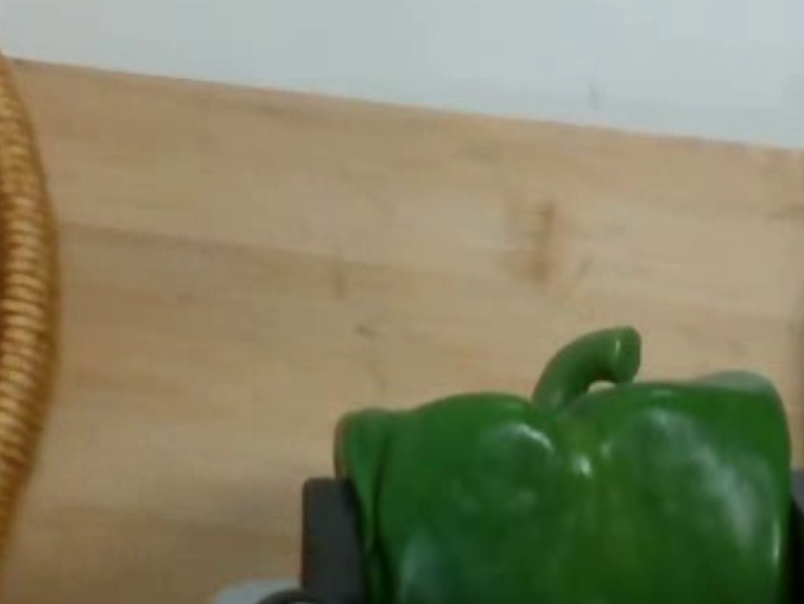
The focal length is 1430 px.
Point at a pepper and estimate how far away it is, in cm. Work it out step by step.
Position in the image: (574, 543)
Edge pixels: (363, 550), (786, 546)
Size in the image = √((786 - 363)² + (550 - 546)²) = 423 px
True size ≈ 5.1 cm
Distance = focal length × true size / size in the image = 1430 × 5.1 / 423 = 17.2 cm
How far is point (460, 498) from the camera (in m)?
0.176
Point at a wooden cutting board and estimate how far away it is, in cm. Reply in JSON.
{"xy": [289, 262], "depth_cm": 37.3}
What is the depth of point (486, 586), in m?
0.172
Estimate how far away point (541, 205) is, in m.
0.372
